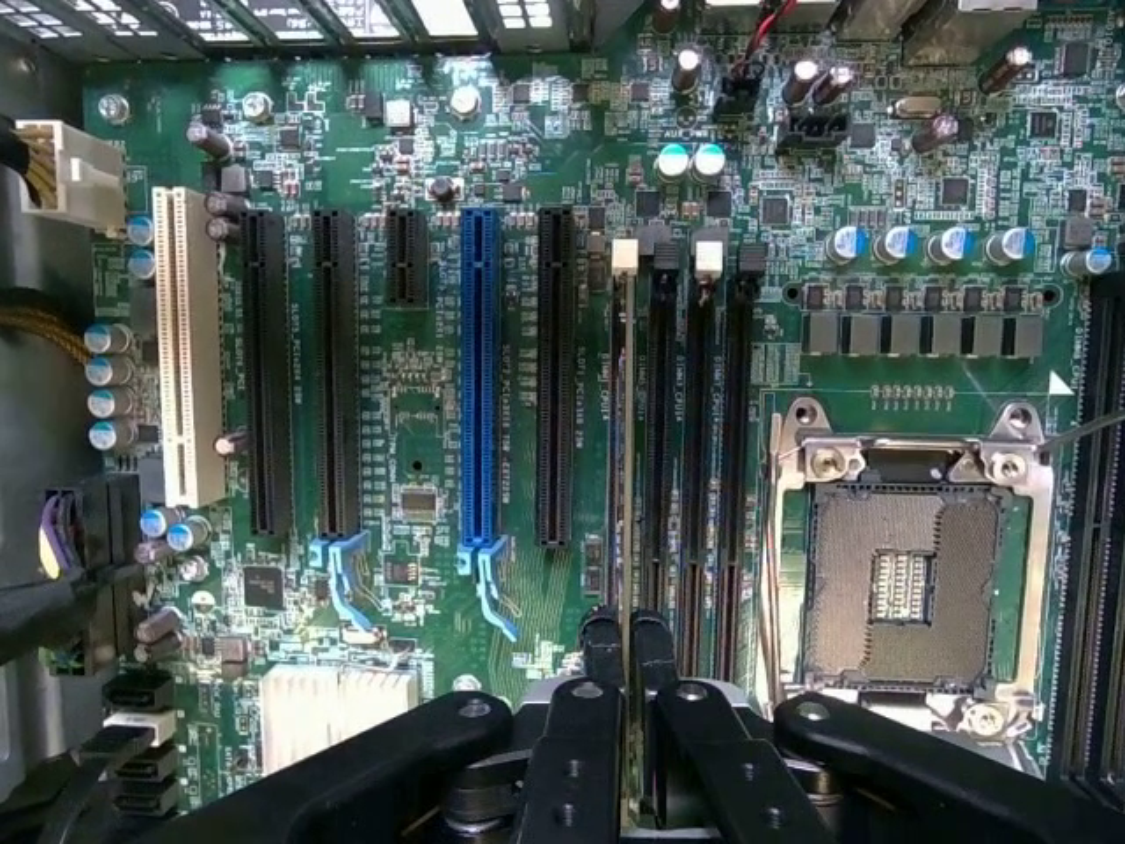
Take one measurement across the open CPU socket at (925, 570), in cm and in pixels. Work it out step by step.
Physical size ~ 7.6 cm
Opposite edges: (763, 561), (1044, 577)
Size in pixels = sqrt((1044 - 763)**2 + (577 - 561)**2) = 281 px
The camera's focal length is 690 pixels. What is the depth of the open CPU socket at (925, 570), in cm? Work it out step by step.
Distance = focal length * physical size / size in pixels = 690 * 7.6 / 281 = 18.7 cm
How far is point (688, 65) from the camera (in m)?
0.17
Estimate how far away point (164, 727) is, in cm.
20.6
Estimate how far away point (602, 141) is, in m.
0.18
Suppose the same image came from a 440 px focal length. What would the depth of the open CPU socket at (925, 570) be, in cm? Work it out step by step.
Distance = focal length * physical size / size in pixels = 440 * 7.6 / 281 = 11.9 cm
